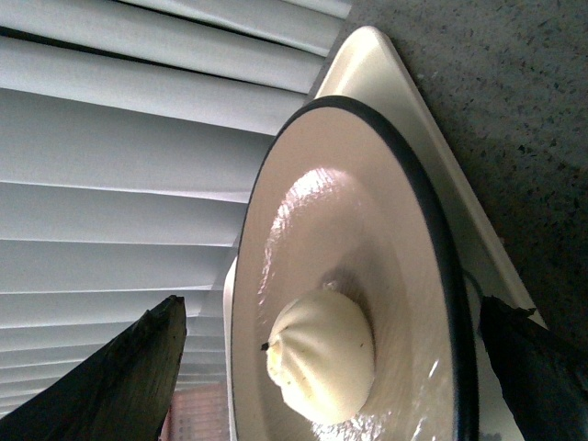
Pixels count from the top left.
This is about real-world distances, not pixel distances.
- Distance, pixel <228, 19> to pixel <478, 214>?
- approximately 21.1 cm
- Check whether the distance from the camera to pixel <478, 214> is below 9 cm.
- no
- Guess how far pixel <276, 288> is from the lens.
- approximately 25.4 cm
